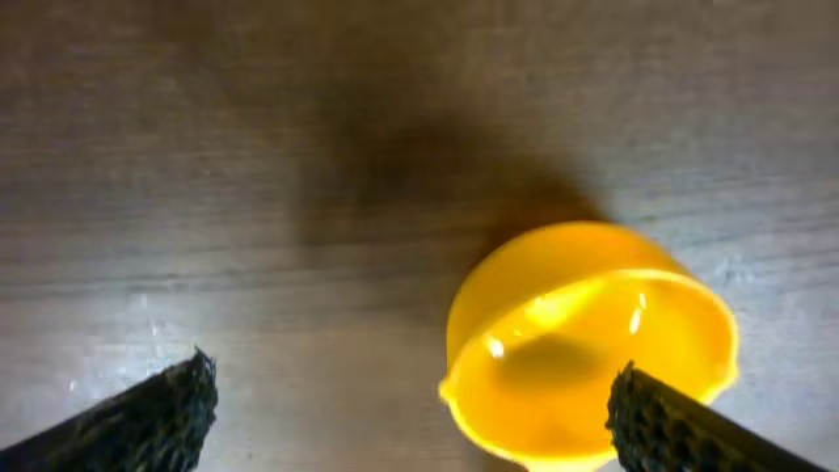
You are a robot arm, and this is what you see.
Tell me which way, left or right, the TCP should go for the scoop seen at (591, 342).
right

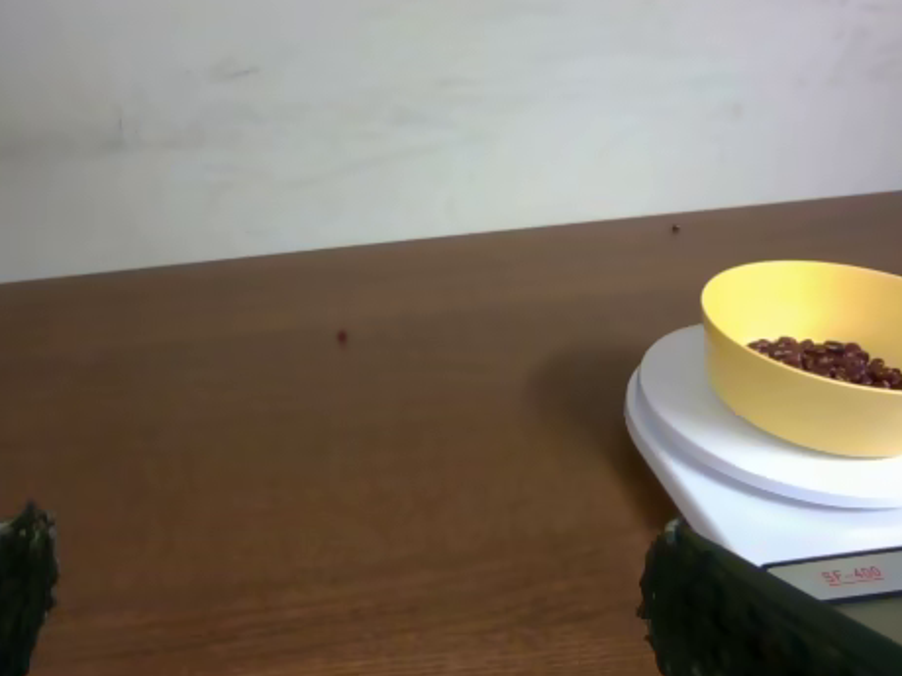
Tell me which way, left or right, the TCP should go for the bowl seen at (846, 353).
right

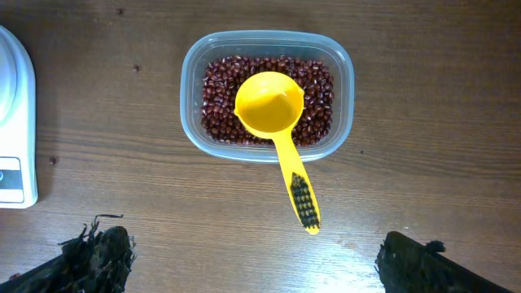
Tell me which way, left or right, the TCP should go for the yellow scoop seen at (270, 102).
right

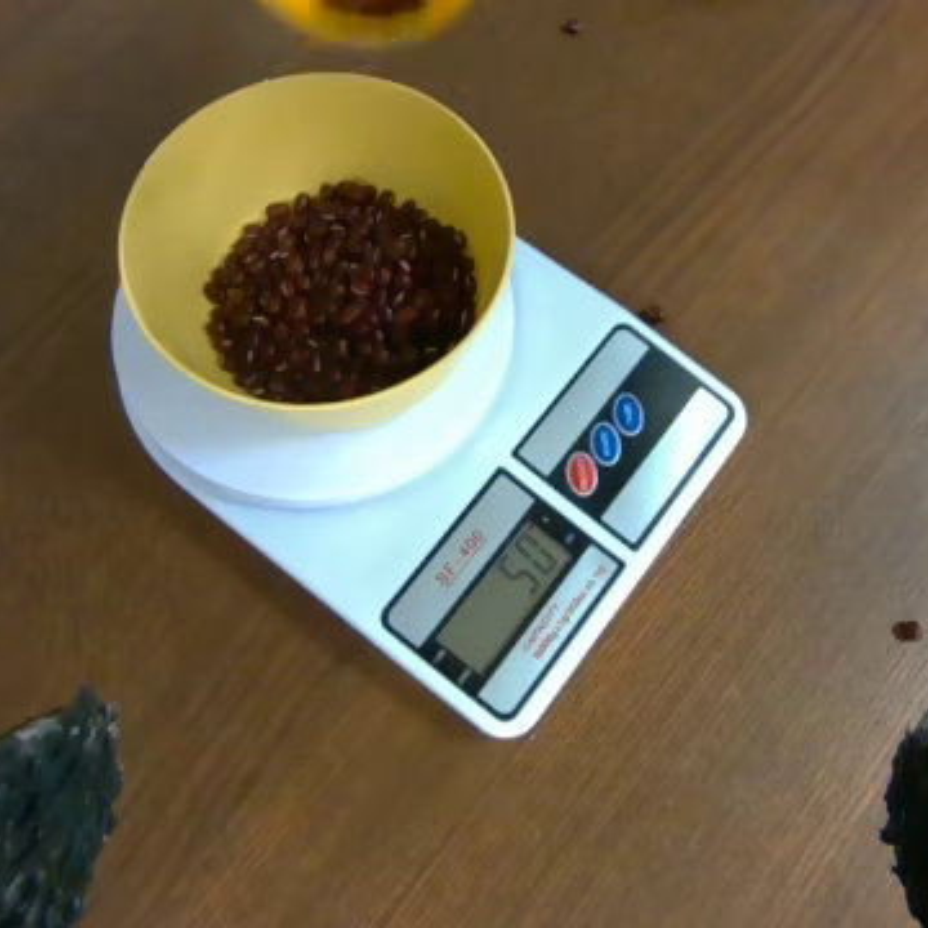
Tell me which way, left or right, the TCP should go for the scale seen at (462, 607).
left

